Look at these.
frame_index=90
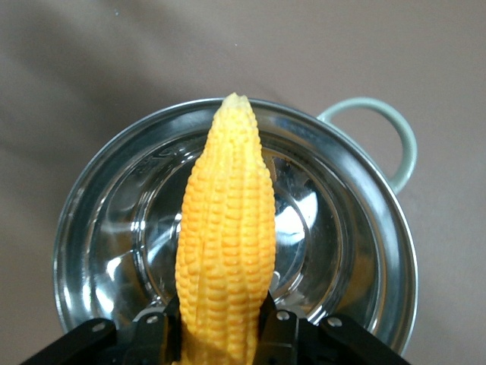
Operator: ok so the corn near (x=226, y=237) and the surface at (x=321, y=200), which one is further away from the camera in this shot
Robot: My answer is the surface at (x=321, y=200).
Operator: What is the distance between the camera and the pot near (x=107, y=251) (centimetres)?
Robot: The depth is 21.9 centimeters.
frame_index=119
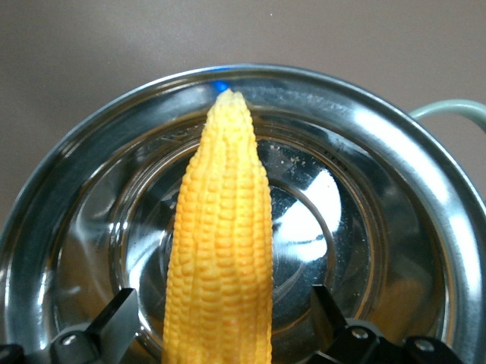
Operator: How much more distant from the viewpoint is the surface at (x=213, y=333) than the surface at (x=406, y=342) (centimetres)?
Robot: The gap is 3.5 centimeters.
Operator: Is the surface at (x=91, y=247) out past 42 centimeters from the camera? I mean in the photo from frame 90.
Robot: nope
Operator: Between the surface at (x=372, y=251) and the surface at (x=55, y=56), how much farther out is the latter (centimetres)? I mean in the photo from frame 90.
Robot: About 12.9 centimeters.
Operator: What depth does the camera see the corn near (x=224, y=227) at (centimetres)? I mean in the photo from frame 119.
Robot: The corn near (x=224, y=227) sits about 12.9 centimeters away.
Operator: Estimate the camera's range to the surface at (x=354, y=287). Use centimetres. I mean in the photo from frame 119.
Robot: The depth is 22.5 centimeters.
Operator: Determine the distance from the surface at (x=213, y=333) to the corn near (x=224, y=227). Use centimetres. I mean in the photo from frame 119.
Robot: Looks like 5.0 centimeters.
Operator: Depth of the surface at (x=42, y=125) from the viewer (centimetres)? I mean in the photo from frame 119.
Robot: 25.8 centimeters.
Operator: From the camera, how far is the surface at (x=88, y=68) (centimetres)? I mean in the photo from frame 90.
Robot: Roughly 32.7 centimeters from the viewpoint.
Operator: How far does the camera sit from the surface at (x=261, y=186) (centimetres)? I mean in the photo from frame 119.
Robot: Looks like 13.1 centimeters.
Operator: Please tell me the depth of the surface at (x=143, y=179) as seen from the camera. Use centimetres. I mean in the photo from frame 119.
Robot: The depth is 18.4 centimeters.
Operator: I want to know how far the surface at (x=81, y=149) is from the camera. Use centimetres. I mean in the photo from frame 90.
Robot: Depth: 33.3 centimeters.
